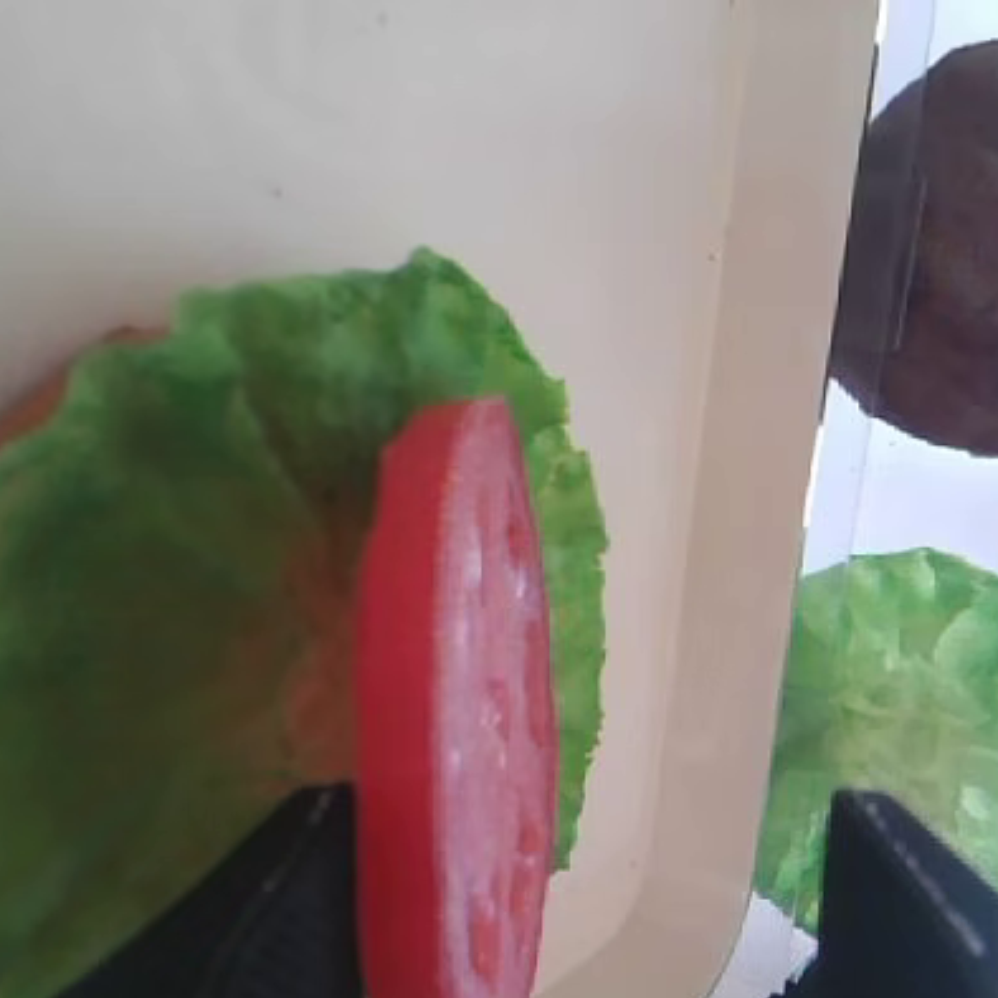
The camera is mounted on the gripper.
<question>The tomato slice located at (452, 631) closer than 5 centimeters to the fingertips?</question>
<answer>yep</answer>
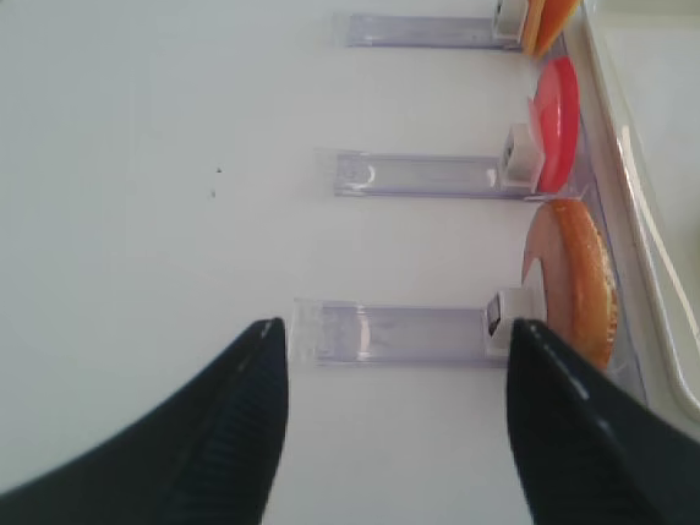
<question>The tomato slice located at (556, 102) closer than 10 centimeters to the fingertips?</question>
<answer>nope</answer>
